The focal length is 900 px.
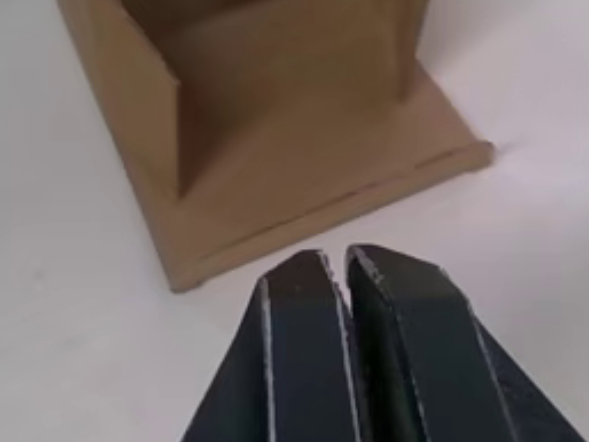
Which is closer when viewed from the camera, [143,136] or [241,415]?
[241,415]

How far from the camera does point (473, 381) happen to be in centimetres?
6.9

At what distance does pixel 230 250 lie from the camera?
0.868 feet

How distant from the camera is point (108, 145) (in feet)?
1.01

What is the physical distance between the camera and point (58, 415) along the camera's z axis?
254mm

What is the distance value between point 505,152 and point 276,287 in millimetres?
203

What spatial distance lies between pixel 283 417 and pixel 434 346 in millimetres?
14

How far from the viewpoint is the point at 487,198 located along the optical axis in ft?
0.86

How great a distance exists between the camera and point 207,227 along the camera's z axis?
0.27 metres

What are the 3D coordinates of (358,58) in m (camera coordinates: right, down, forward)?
(0.020, -0.053, 0.292)

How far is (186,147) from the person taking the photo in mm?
277

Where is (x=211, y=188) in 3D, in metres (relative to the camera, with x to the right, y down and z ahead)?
(-0.026, -0.010, 0.271)

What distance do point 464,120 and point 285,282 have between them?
206 millimetres

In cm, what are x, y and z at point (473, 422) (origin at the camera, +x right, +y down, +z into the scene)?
(1.3, 1.5, 6.5)

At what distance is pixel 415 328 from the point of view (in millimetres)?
73

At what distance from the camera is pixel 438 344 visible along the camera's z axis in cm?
7.2

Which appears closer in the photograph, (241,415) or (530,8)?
(241,415)

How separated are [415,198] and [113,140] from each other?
4.21 inches

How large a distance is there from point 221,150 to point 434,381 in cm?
21.4

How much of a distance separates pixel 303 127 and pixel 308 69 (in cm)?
2.3
